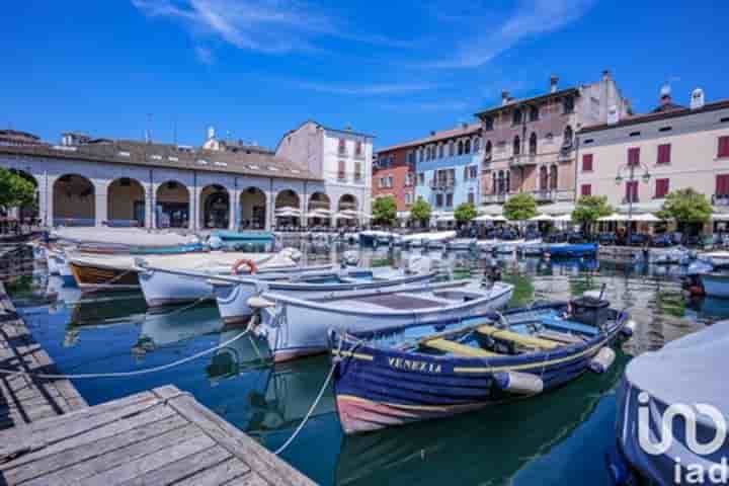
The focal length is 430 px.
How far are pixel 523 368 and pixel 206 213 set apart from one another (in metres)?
41.3

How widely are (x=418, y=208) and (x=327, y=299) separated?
3570 cm

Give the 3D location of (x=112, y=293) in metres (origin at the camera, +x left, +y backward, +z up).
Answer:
(8.55, -14.51, -1.70)

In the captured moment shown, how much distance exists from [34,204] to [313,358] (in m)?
35.6

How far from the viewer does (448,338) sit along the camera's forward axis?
7137 mm

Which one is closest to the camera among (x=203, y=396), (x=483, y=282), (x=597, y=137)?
(x=203, y=396)

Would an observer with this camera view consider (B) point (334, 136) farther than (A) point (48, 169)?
Yes

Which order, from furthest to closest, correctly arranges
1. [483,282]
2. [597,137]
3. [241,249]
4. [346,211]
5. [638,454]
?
[346,211] → [597,137] → [241,249] → [483,282] → [638,454]

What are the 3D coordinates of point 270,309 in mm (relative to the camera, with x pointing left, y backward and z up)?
(1746, -7957, -1236)

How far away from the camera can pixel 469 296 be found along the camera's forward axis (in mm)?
10148

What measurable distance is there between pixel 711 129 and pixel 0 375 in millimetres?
39667

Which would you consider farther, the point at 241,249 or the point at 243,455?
the point at 241,249

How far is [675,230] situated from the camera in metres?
31.8

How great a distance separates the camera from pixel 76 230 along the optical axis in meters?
17.8

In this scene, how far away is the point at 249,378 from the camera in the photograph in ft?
25.2

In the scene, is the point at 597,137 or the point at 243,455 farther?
the point at 597,137

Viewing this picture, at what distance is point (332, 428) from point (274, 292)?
4265mm

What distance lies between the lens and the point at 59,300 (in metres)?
13.4

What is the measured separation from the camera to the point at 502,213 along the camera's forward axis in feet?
125

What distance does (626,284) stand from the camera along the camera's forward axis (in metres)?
19.4

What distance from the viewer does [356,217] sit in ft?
155

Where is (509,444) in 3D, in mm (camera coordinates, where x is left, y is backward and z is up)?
(-1901, -5586, -2643)

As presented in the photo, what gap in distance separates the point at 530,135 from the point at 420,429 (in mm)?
41054
